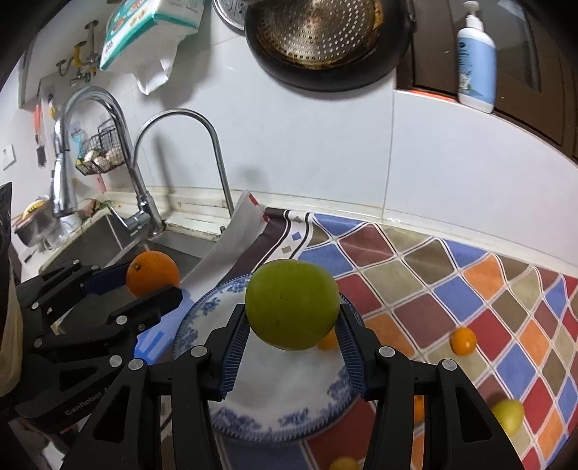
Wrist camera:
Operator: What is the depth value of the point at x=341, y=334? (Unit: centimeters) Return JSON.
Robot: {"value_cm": 9.9}
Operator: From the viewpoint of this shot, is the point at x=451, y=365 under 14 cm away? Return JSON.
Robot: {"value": true}
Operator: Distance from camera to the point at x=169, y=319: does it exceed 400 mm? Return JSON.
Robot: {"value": false}
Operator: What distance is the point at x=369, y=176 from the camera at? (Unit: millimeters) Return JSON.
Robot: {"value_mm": 309}
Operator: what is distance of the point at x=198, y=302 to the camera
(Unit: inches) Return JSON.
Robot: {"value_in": 10.6}
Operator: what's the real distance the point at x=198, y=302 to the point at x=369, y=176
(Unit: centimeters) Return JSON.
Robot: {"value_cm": 30.1}
